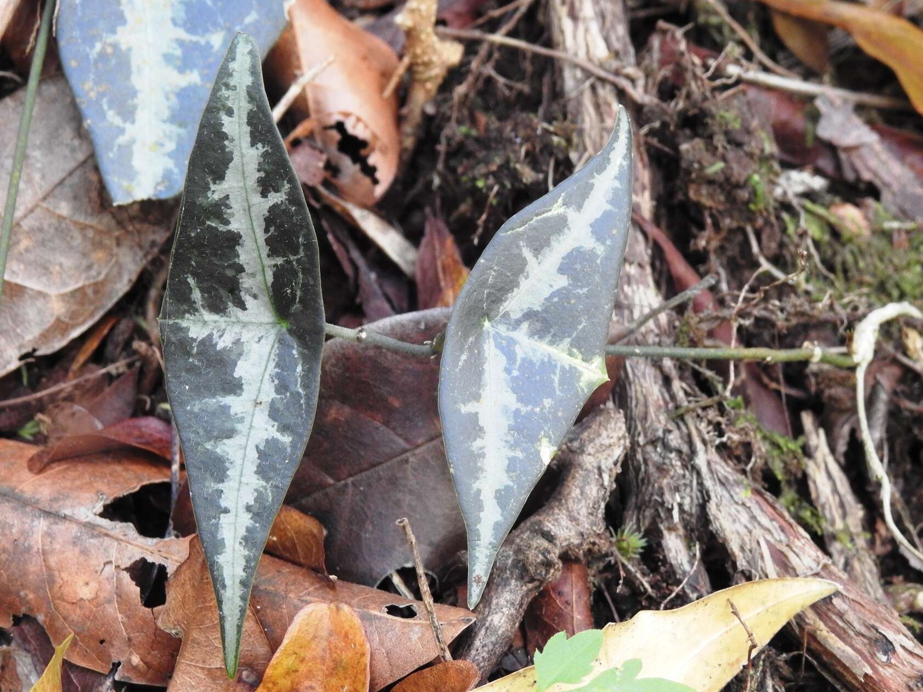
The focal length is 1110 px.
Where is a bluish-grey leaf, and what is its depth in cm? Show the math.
Position in the image: (239, 329)
Opposite edges: (230, 671), (243, 39)
Size in the image = √((243 − 230)² + (671 − 39)²) = 632 px
Physical size ≈ 9.3 cm
Distance = focal length × physical size ÷ size in the image = 1110 × 9.3 ÷ 632 = 16.3 cm
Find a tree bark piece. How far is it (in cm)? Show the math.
Position in the image: (552, 535)
Opposite edges: (473, 662), (622, 417)
Size in the image = √((622 − 473)² + (662 − 417)²) = 287 px
Physical size ≈ 4.7 cm
Distance = focal length × physical size ÷ size in the image = 1110 × 4.7 ÷ 287 = 18.2 cm
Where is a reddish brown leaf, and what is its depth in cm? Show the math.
Position in the image: (380, 457)
Opposite edges: (376, 582), (383, 320)
Size in the image = √((383 − 376)² + (582 − 320)²) = 262 px
Physical size ≈ 4.4 cm
Distance = focal length × physical size ÷ size in the image = 1110 × 4.4 ÷ 262 = 18.6 cm
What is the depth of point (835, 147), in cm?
24.7
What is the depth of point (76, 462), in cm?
18.9
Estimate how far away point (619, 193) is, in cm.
16.6
